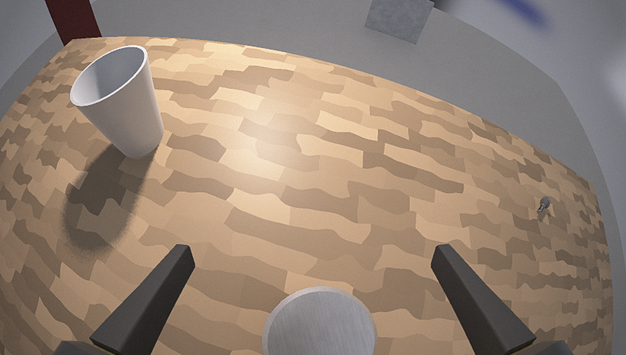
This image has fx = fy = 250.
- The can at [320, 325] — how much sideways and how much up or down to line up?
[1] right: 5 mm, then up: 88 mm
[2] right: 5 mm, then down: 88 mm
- [2]
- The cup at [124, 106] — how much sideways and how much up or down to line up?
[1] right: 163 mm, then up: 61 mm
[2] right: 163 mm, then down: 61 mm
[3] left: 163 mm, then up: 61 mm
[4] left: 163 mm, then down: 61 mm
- [3]
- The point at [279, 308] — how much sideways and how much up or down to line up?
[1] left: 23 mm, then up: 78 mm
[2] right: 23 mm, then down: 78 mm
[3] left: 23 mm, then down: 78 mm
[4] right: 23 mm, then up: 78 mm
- [3]
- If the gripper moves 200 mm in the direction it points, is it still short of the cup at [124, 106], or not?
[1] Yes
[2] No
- [2]
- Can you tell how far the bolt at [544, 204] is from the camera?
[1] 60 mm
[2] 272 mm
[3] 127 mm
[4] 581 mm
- [2]
